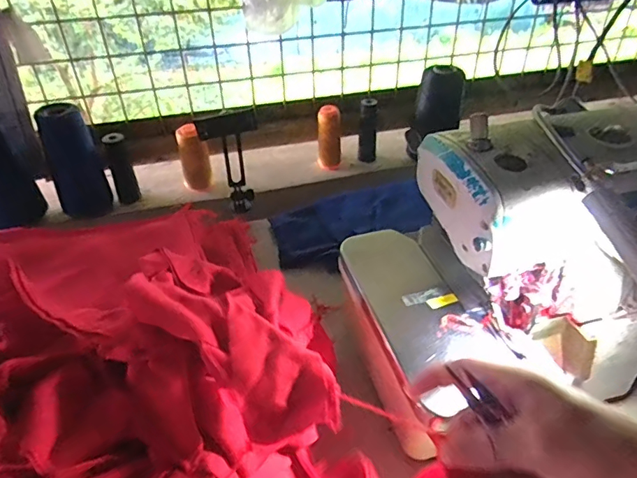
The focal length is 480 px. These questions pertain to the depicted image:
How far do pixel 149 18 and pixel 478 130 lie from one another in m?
0.596

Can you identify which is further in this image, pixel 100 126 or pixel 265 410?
pixel 100 126

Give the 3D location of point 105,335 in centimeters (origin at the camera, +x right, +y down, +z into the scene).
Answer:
(-15.1, 6.8, 33.8)

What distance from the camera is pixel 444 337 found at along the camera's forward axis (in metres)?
0.382

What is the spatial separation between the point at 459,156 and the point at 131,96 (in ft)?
2.071

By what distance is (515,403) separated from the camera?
25.7cm

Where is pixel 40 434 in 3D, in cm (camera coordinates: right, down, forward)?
(-18.2, 12.8, 31.1)

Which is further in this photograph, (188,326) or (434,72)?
(434,72)

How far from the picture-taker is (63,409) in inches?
12.73

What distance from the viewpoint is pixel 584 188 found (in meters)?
0.328

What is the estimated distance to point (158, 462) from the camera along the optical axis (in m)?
0.321

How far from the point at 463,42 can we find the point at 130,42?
0.586m

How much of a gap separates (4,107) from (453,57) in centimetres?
77.7

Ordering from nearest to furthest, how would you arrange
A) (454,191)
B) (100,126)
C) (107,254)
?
(454,191), (107,254), (100,126)

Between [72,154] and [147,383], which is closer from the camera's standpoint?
[147,383]

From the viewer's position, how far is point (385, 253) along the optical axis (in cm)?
46.8

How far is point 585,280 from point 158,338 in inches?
12.89

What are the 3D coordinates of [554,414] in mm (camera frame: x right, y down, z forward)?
(122, 91, 246)

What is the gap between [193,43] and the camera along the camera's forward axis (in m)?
0.772

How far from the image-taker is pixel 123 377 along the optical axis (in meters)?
0.343

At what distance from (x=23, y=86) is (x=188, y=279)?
511 millimetres

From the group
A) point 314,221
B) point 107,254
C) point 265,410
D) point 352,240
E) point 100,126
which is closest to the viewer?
point 265,410

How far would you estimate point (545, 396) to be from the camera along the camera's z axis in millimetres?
252
